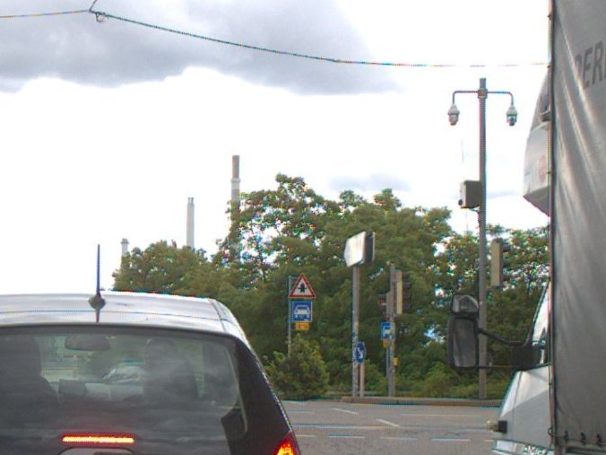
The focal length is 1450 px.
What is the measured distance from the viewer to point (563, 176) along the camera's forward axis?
707cm

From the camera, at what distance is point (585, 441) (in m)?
6.31

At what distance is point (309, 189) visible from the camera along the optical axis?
76.3 m

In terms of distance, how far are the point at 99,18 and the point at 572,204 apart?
31.7 meters

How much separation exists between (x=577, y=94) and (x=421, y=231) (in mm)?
52913

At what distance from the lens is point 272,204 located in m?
73.9

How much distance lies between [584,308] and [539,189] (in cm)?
113

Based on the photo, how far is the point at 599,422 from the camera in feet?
20.0

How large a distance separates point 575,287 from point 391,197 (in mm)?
56409

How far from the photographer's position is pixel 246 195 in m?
77.0

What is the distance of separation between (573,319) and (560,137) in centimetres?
108

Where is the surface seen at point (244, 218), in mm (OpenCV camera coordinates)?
(-2980, -448, 73239)

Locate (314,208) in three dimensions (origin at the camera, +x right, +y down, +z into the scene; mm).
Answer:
(507, -891, 75207)

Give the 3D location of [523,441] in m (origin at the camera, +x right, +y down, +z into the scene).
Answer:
(1.17, 1.09, 7.93)

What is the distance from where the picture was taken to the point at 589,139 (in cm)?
628

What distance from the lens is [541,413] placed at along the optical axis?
7.60m

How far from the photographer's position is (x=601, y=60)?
596 centimetres
